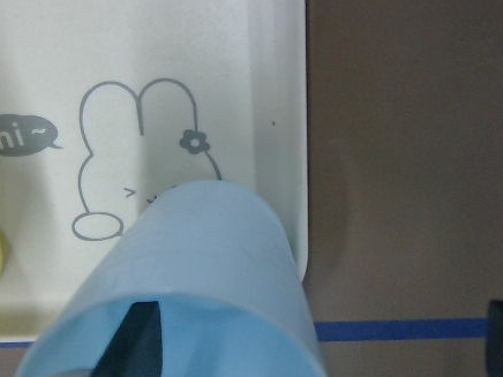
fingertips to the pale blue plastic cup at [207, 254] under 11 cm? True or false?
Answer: true
